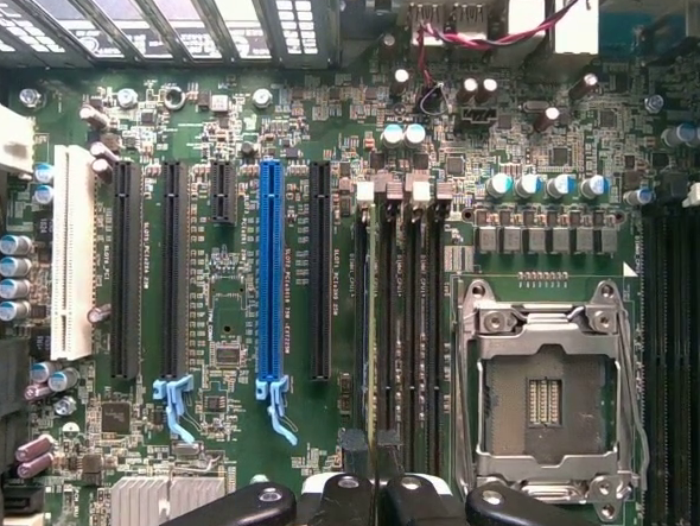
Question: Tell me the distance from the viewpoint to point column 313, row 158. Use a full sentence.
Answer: In camera coordinates, point column 313, row 158 has a depth of 20.4cm.

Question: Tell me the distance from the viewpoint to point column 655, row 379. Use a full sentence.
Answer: In camera coordinates, point column 655, row 379 has a depth of 20.2cm.

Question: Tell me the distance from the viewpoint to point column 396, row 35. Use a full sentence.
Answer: In camera coordinates, point column 396, row 35 has a depth of 20.2cm.

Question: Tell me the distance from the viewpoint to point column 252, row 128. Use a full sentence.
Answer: In camera coordinates, point column 252, row 128 has a depth of 20.4cm.

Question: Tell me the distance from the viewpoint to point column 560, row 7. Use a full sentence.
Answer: In camera coordinates, point column 560, row 7 has a depth of 17.6cm.

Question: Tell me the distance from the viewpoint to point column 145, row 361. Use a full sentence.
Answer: In camera coordinates, point column 145, row 361 has a depth of 20.0cm.

